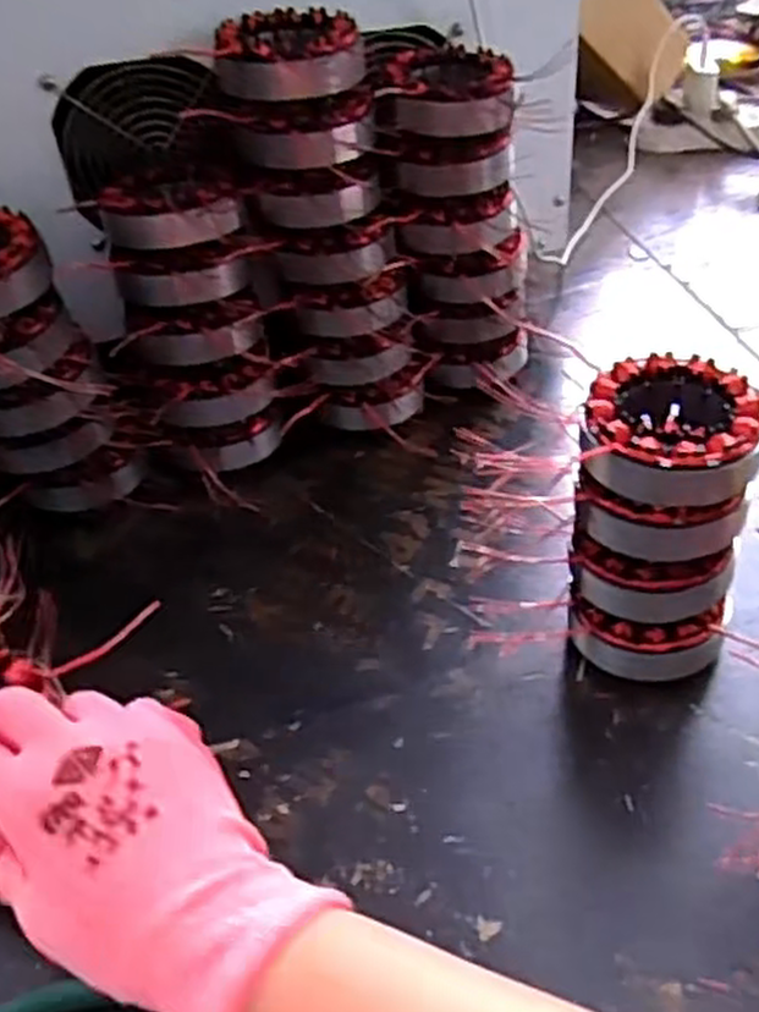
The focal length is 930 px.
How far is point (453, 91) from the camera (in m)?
0.588
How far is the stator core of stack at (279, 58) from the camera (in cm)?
56.1
